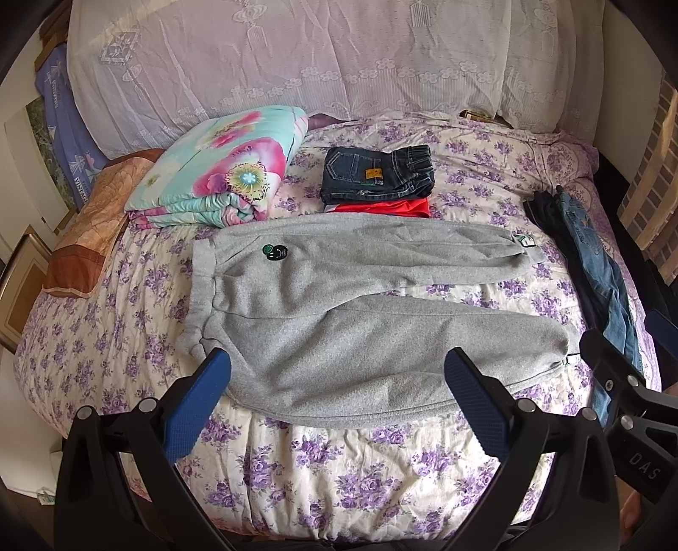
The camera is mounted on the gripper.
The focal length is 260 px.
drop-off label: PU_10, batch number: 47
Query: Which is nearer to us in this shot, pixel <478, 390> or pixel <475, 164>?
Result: pixel <478, 390>
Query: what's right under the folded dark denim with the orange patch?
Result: a folded red garment
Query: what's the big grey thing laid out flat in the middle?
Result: a pair of sweatpants
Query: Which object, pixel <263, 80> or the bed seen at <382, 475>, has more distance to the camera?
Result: pixel <263, 80>
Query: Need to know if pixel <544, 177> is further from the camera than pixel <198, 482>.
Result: yes
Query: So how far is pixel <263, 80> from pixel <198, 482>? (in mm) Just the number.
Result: 933
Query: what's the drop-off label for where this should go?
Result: the drop-off label is PU_10.
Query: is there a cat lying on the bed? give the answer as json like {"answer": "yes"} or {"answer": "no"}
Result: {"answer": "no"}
